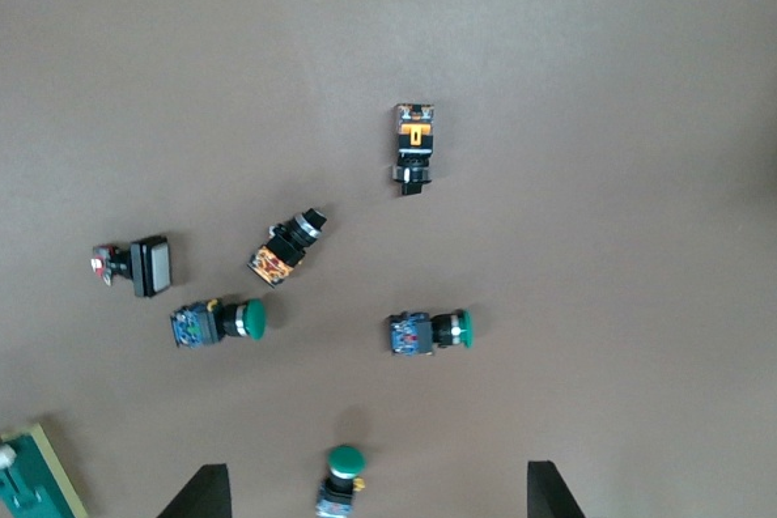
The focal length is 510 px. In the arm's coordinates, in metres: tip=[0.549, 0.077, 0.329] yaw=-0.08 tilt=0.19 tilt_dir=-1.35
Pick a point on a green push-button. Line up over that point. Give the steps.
Green push-button: pixel (343, 480)
Where the gripper would land: (377, 249)
Error right in the picture ≈ -0.043 m
Error up in the picture ≈ -0.240 m
Picture right, in the arm's axes = (cos(yaw), sin(yaw)) = (cos(-0.08), sin(-0.08)) = (0.997, -0.080)
Picture up, in the arm's axes = (-sin(yaw), cos(yaw)) = (0.080, 0.997)
Move = error right × picture right + error up × picture up = -0.043 × (0.997, -0.080) + (-0.240) × (0.080, 0.997) = (-0.062, -0.236) m
New position = tip + move = (0.549, 0.077) + (-0.062, -0.236) = (0.487, -0.159) m
Length of the move = √((-0.062)² + (-0.236)²) = 0.244 m
Lined up to begin with (within 0.02 m)? 0.244 ≥ 0.02, so no
